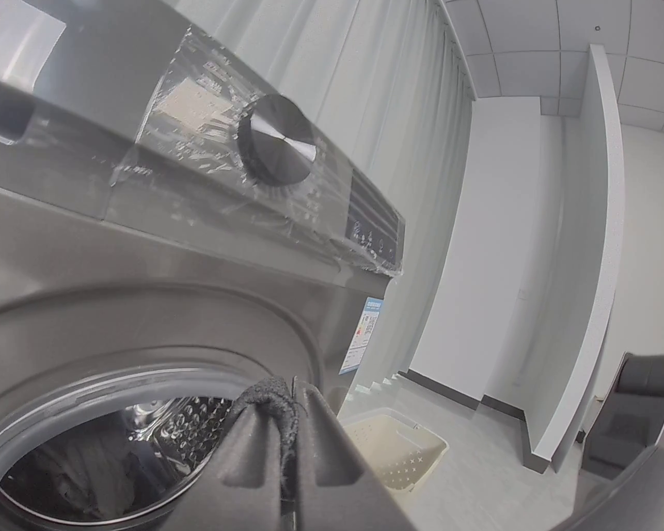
the spot at pixel (49, 134) distance from lens:
6.4 cm
the spot at pixel (243, 361) camera distance:
21.7 cm
the spot at pixel (73, 228) observed depth:
8.6 cm
camera depth of the spot at pixel (455, 447):
140.2 cm
